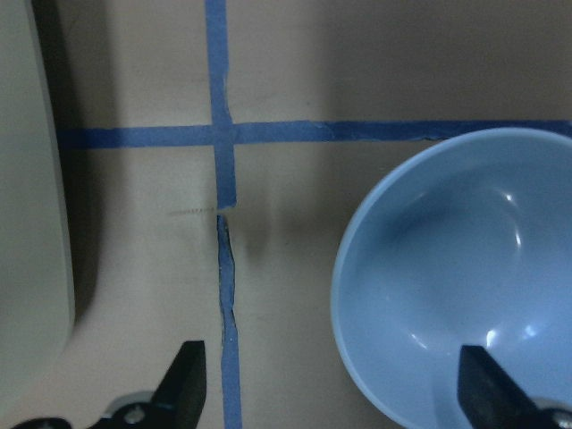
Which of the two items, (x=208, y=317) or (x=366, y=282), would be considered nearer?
(x=366, y=282)

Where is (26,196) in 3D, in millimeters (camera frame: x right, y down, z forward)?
(-110, -8, 173)

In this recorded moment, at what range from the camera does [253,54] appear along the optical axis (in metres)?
0.191

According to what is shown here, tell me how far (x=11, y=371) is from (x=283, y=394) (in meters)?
0.131

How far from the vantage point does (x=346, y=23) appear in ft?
0.618

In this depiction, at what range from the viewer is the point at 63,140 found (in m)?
0.198

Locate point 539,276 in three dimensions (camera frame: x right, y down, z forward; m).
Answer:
(0.123, 0.030, 0.202)

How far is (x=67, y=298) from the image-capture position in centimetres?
20.0

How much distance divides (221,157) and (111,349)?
12.0cm

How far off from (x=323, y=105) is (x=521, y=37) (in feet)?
0.313

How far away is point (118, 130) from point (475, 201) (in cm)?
17.1

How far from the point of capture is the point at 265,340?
0.728 feet

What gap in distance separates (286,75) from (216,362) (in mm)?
153

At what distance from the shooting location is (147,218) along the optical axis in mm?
207

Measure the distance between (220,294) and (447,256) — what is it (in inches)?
4.57

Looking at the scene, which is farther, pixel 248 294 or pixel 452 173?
pixel 248 294

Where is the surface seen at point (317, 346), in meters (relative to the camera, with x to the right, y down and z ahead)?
(0.016, 0.070, 0.223)

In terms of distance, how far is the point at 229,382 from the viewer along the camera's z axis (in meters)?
0.227

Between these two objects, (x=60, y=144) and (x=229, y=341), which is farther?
(x=229, y=341)

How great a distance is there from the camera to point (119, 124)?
19.7cm

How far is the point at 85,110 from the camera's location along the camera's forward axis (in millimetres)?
195
